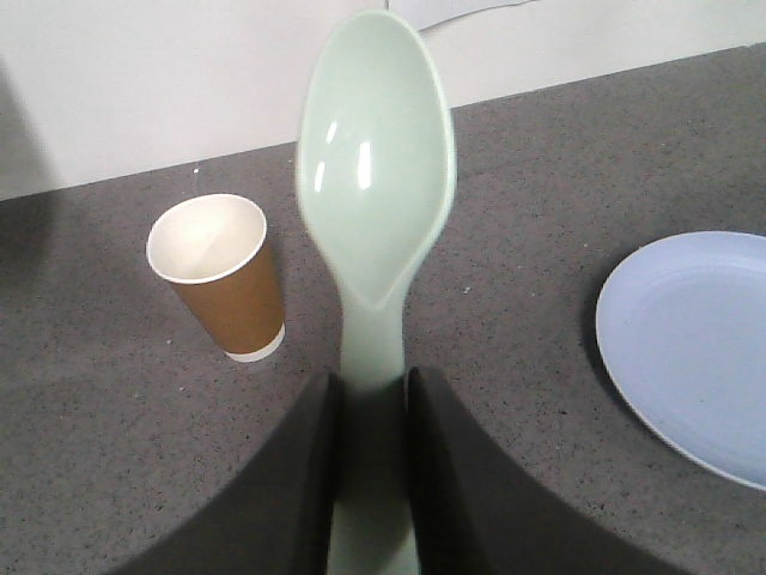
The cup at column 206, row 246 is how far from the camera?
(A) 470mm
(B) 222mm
(A)
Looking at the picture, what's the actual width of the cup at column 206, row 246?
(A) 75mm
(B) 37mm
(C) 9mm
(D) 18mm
(A)
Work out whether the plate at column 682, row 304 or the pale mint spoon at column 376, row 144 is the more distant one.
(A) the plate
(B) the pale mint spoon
(A)
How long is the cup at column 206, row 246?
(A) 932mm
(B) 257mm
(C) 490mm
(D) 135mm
(D)
